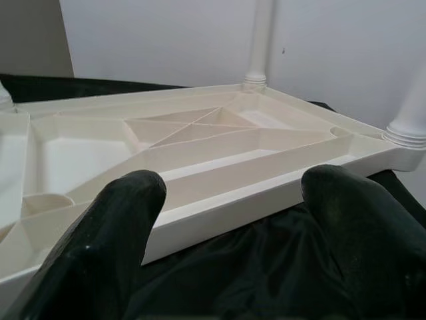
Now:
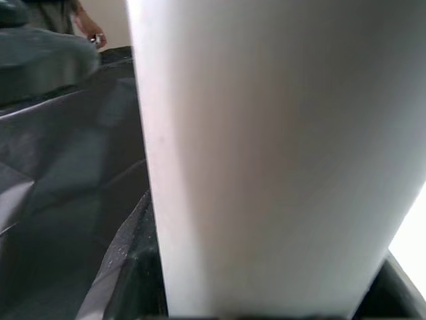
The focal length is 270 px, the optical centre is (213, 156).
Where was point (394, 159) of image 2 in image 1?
out of view
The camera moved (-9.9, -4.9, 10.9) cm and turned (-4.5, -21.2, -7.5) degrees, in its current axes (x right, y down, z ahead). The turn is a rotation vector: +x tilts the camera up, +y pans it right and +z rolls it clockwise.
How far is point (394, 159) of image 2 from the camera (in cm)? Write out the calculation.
Match in image 1: out of view, so can't triangulate
Depth: about 4.5 cm
